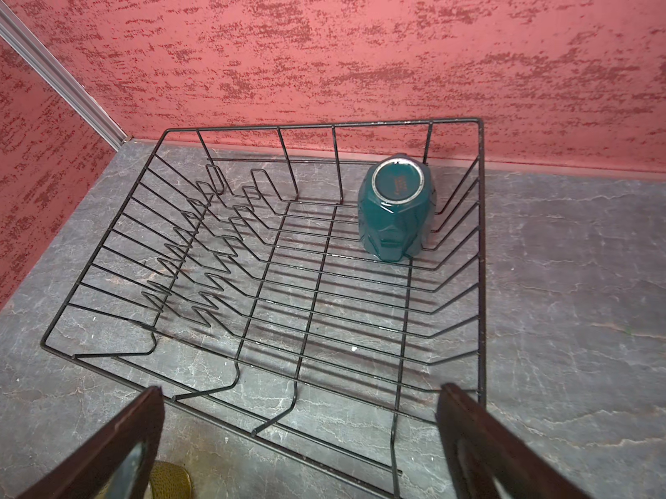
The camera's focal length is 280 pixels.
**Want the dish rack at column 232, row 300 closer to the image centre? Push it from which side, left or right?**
left

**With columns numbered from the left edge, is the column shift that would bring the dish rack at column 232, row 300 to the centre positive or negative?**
positive

